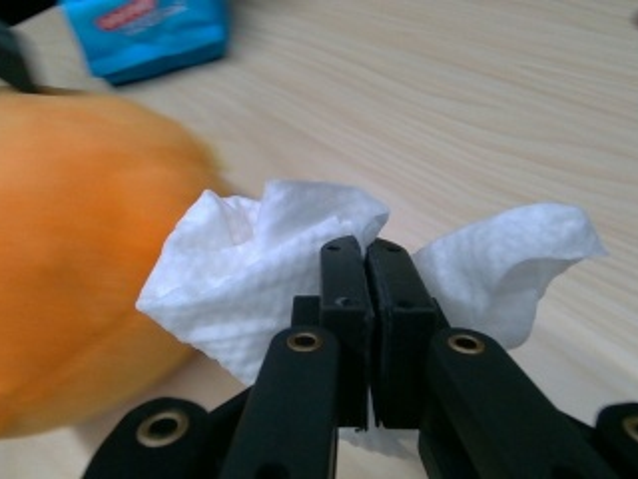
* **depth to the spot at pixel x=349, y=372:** 7.5 cm
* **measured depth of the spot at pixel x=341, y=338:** 7.4 cm
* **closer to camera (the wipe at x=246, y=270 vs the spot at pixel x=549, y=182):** the wipe at x=246, y=270
